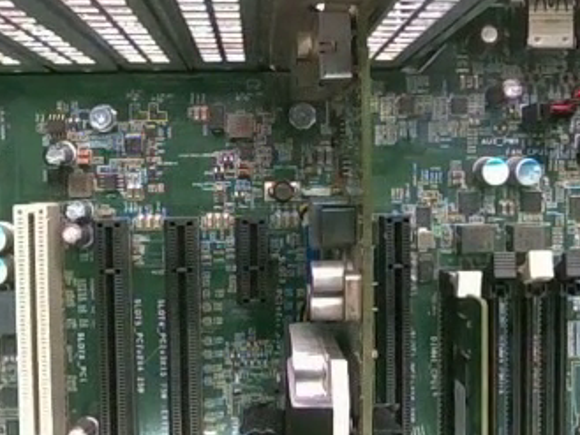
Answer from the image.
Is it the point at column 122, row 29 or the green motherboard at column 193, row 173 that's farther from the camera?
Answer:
green motherboard at column 193, row 173
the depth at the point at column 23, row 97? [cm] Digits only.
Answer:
20.0
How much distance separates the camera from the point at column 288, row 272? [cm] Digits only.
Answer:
20.6
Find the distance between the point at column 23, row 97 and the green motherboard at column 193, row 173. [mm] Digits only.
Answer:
54
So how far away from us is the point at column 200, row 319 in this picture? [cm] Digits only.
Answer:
20.5
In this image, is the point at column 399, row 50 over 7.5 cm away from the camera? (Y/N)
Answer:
Y.
